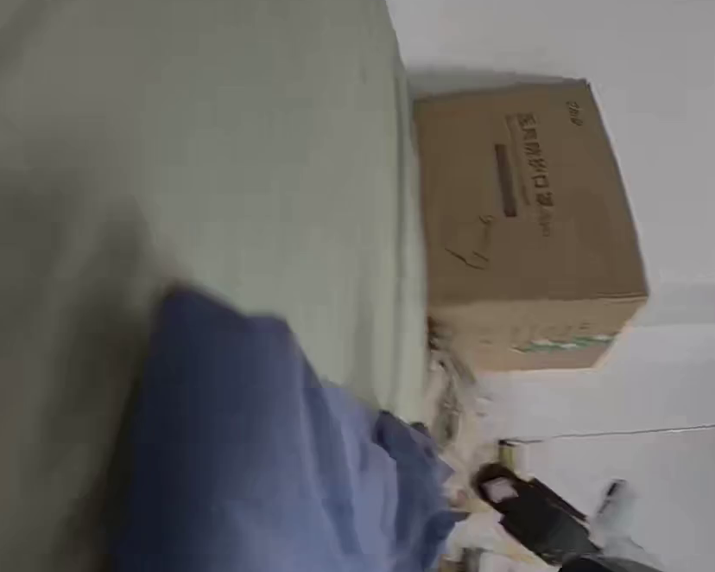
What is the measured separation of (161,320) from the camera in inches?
5.17

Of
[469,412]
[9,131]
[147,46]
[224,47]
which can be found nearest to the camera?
[9,131]

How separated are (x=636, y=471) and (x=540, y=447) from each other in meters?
0.806

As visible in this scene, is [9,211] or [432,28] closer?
[9,211]

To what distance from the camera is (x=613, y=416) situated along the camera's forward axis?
3.177 metres

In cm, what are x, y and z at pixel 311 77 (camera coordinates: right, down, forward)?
(-2.7, -14.1, 31.2)

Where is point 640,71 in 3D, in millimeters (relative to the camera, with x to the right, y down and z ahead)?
(758, -568, 1103)

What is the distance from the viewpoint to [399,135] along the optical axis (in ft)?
2.608

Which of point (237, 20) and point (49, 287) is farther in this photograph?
point (237, 20)

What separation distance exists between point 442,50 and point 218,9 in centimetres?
106.9

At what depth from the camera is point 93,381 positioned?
0.349 ft

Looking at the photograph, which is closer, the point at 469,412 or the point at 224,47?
the point at 224,47

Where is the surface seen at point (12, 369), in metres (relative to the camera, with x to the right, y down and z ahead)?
(-0.070, 0.016, 0.082)

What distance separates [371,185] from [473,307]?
58.7cm

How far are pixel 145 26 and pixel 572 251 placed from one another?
1.013 m

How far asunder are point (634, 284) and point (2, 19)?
1081 mm

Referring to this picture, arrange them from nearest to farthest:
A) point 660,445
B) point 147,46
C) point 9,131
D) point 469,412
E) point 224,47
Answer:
1. point 9,131
2. point 147,46
3. point 224,47
4. point 469,412
5. point 660,445

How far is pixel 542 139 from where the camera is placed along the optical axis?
44.52 inches

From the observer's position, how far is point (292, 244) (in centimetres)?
24.4

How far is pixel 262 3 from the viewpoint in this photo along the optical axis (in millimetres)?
236

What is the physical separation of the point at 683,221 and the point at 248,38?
190.8 centimetres

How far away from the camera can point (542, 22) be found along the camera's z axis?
40.08 inches

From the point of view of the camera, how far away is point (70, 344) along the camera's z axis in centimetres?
9.9
